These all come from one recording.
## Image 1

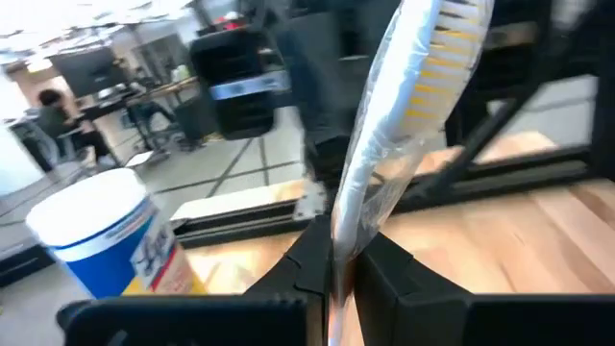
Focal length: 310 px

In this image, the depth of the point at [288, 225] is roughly 57.3 centimeters.
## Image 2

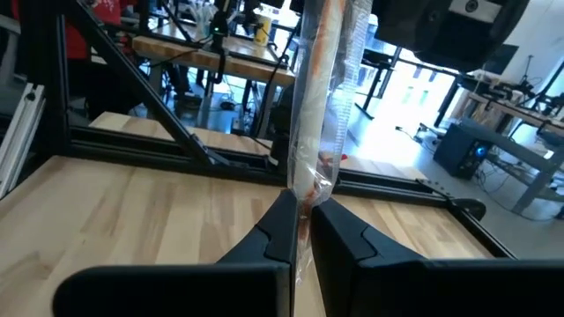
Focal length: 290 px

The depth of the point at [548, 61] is 334.3 centimeters.
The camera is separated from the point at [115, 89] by 140.0 centimeters.
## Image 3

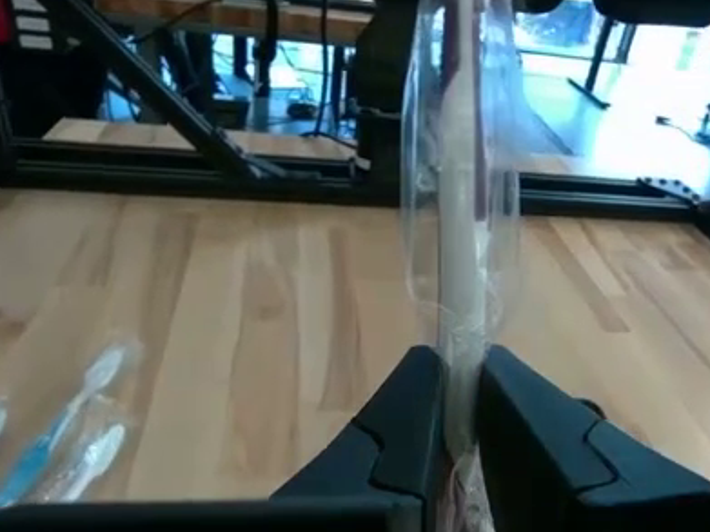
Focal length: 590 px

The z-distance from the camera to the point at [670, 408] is 38.6 centimeters.
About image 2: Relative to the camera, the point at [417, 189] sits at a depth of 61.2 centimeters.
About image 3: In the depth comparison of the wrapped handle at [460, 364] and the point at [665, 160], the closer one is the wrapped handle at [460, 364].
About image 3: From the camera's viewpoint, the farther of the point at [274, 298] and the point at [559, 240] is the point at [559, 240].
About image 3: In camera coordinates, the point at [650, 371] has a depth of 41.8 centimeters.
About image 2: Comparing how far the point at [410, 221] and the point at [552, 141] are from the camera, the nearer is the point at [410, 221].
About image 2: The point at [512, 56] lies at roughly 325.6 centimeters from the camera.
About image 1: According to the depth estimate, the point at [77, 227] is 31.4 centimeters from the camera.
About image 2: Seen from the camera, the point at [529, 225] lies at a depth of 248.8 centimeters.
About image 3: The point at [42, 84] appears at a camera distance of 155.4 centimeters.
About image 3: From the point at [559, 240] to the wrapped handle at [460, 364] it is 51.2 centimeters.
